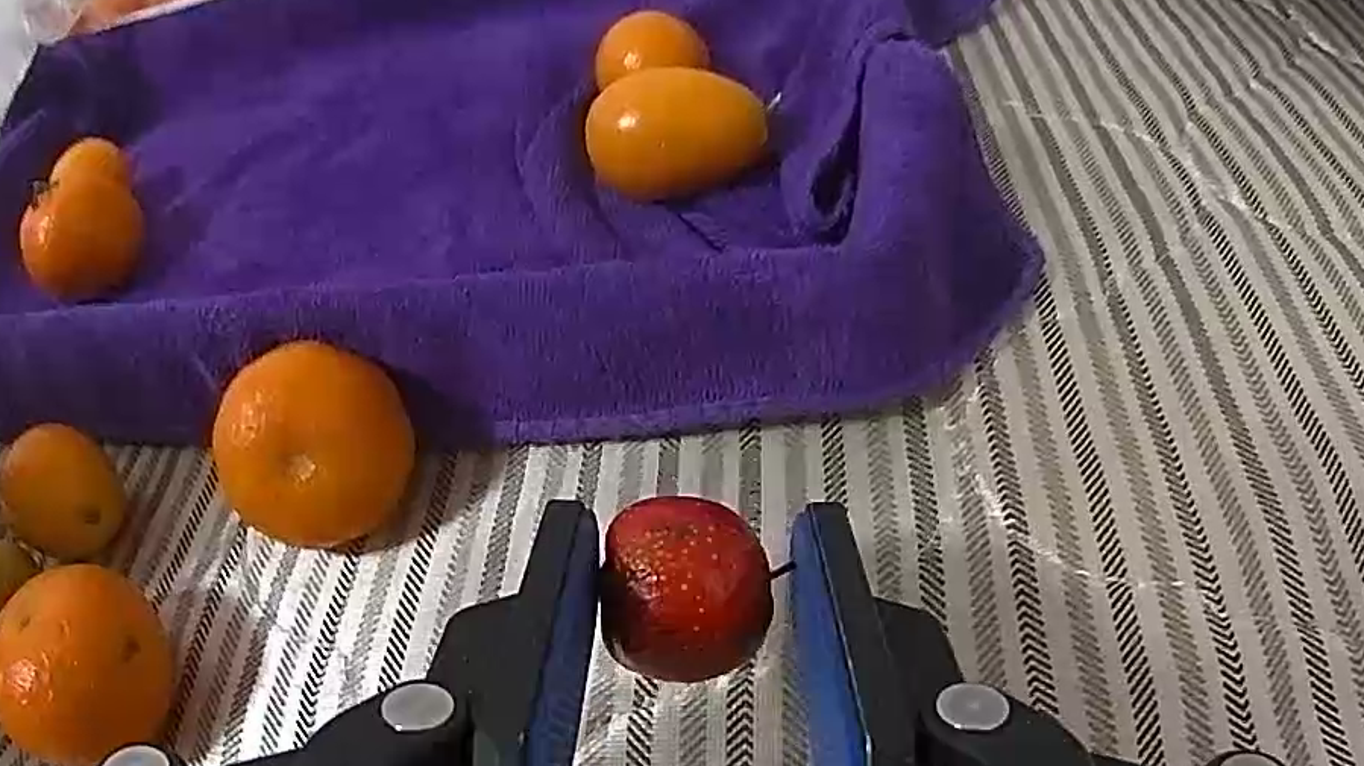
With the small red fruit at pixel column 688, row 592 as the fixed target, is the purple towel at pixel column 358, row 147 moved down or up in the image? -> down
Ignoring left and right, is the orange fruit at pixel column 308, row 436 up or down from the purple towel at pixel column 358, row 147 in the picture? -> down
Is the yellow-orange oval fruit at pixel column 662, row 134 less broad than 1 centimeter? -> no
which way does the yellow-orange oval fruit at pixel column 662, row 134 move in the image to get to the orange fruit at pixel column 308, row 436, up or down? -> down
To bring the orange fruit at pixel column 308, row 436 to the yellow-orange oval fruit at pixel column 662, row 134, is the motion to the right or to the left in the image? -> right
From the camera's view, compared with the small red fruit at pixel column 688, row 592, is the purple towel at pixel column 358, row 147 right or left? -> left
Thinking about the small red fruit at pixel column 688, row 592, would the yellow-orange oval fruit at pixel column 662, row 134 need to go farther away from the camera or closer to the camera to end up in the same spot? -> closer
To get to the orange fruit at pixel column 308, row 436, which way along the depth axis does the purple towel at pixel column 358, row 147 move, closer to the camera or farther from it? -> closer
